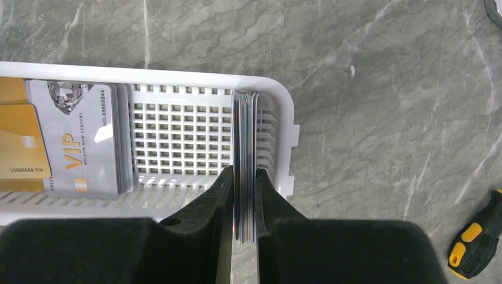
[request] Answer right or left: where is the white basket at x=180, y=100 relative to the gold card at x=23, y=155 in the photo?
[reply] right
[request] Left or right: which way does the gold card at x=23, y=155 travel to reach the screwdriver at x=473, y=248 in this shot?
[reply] right
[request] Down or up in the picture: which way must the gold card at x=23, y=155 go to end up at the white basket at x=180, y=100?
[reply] up
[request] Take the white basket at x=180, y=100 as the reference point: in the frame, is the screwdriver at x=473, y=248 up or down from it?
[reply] down
